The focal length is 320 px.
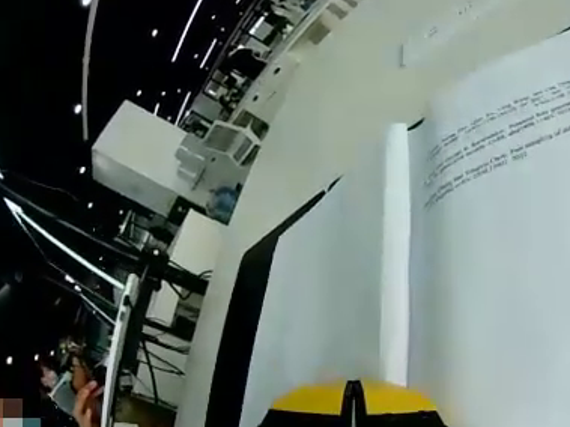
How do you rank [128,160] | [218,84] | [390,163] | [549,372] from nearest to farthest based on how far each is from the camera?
[549,372] → [390,163] → [128,160] → [218,84]

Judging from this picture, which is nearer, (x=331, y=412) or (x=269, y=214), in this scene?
(x=331, y=412)

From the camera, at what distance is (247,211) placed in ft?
1.708

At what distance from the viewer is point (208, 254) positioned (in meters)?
1.928

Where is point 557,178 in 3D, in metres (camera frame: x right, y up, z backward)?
(0.091, 0.015, -0.078)

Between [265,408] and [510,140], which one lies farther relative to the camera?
[265,408]

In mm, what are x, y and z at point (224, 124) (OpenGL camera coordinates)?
(-624, 894, -3074)

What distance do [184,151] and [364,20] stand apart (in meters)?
3.478

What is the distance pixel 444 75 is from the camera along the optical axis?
0.634 ft

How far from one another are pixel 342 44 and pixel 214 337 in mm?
569

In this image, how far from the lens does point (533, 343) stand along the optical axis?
6.3 cm

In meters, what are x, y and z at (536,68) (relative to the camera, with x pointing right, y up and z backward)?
(0.113, 0.074, -0.104)

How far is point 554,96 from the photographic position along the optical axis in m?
0.090

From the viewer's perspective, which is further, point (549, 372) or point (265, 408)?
point (265, 408)

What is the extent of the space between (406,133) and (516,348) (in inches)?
5.63

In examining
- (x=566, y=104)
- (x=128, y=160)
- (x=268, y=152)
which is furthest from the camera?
(x=128, y=160)

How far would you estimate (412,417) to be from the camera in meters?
0.069

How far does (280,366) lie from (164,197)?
15.168 feet

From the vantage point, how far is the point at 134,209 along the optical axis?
191.29 inches

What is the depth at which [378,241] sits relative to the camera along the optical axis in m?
0.158

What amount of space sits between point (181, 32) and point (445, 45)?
18.723 ft

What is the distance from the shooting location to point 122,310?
41.9 cm

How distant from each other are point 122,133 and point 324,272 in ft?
15.941
